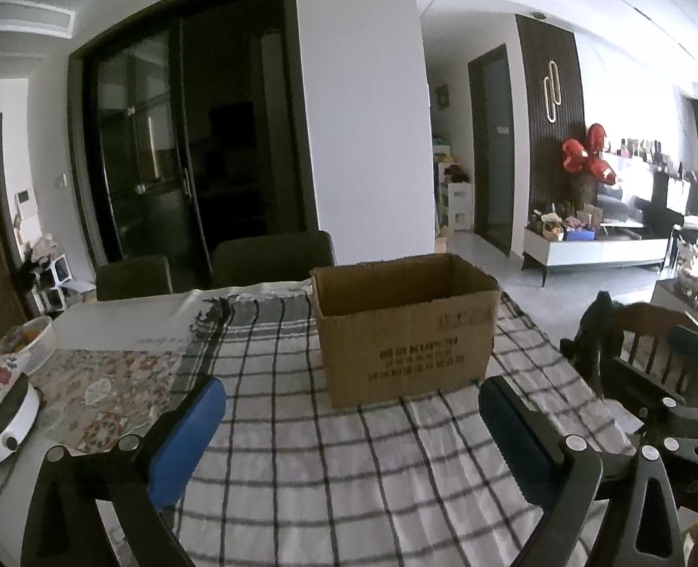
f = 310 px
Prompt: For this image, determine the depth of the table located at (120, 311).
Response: About 0.75m

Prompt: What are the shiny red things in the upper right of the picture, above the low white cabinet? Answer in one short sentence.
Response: They look like red balloons.

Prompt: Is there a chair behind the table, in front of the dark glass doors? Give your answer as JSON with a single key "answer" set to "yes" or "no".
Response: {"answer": "yes"}

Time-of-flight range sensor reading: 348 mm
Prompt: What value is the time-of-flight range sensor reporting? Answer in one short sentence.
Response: The time-of-flight range sensor is reporting 348 mm.

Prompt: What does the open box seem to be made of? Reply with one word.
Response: Cardboard

